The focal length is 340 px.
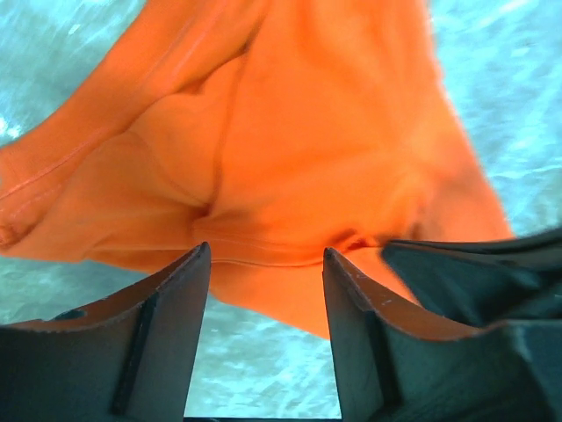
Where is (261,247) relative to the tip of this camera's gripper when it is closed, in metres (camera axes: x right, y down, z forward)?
(-0.006, 0.005, 0.077)

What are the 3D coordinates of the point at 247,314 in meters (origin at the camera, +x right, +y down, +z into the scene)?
(-0.025, 0.077, 0.261)

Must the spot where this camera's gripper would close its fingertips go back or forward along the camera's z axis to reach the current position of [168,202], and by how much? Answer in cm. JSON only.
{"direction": "forward", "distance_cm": 2.6}

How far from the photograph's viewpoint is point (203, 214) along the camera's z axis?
19.5 cm

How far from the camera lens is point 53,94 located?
147 mm

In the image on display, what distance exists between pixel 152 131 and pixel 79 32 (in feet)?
0.16

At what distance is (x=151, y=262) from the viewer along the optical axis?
0.19 metres

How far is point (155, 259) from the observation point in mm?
194

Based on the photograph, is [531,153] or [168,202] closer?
[168,202]

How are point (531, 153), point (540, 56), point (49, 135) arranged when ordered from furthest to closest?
point (531, 153) > point (540, 56) > point (49, 135)

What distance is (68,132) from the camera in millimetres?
151

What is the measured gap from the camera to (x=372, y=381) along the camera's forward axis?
70 millimetres

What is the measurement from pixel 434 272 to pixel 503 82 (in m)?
0.20

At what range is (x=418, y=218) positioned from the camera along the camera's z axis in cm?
29.5

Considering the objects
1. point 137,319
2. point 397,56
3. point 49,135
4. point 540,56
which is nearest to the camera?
point 137,319

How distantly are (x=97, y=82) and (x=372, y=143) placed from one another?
0.553 ft

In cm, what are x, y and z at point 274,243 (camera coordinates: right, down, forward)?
(-0.4, 2.1, 23.2)

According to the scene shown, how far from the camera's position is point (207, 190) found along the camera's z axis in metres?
0.18

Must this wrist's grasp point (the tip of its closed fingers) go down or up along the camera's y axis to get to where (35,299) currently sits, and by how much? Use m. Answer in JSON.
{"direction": "down", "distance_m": 0.027}

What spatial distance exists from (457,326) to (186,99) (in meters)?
0.14

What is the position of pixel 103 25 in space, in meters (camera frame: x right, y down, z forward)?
(-0.076, -0.081, 0.146)

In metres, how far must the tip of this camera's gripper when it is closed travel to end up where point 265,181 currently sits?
0.07

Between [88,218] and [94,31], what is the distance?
0.08 metres

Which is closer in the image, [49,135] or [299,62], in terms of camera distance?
[49,135]

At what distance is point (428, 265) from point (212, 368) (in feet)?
0.58

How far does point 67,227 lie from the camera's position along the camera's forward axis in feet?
0.47

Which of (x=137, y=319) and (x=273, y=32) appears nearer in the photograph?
(x=137, y=319)
